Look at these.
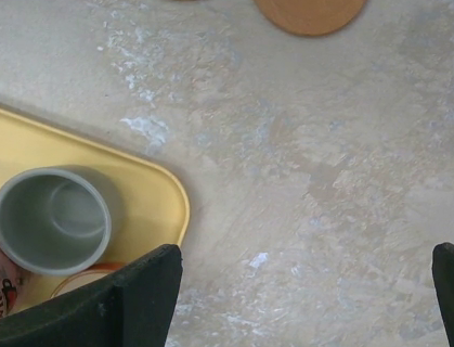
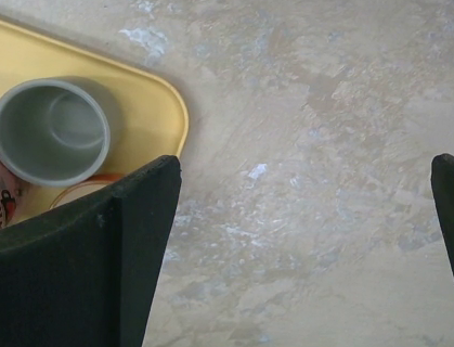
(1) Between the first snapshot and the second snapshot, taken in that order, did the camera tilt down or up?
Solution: down
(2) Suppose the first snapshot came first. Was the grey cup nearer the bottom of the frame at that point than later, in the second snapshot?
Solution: yes
